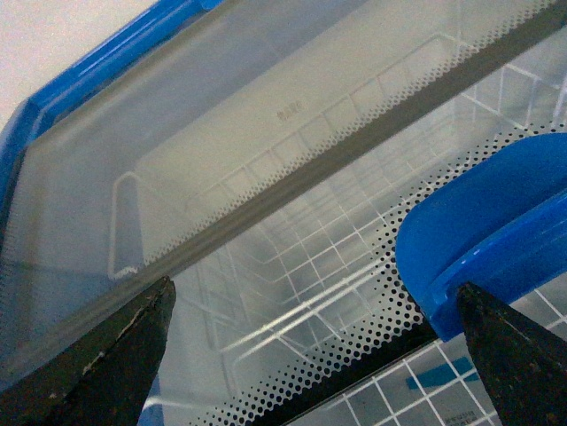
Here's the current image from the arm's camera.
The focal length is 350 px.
forward end effector travel left to the blue lid handle at pixel (478,231): 0.3 in
lateral gap from the fingertips to the blue lid handle at pixel (478,231): 1.9 in right
up/down move to align with the blue lid handle at pixel (478,231) (tool frame): 0.6 in up
